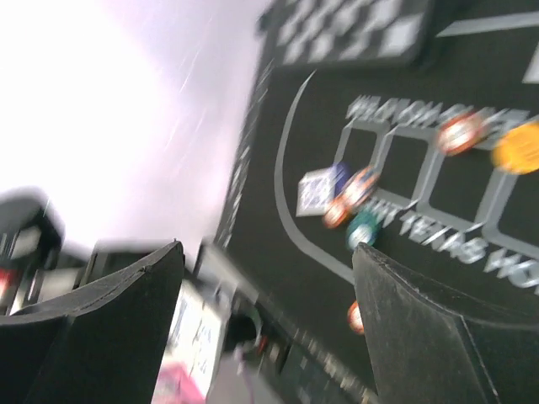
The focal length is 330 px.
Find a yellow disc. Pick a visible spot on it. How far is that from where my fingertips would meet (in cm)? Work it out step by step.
Where the fingertips would meet: at (266, 249), depth ≈ 14.9 cm
Yellow disc: at (515, 153), depth ≈ 32.4 cm
Forward = object depth - fingertip depth = 32.4 - 14.9 = 17.5 cm
Right of the fingertips ≈ 24.6 cm
Down from the fingertips ≈ -7.1 cm
Distance = √(forward² + right² + down²) = √(17.5² + 24.6² + (-7.1)²) = 31.0 cm
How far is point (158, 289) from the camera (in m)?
0.115
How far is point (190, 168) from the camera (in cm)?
80.0
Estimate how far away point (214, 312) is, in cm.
28.0
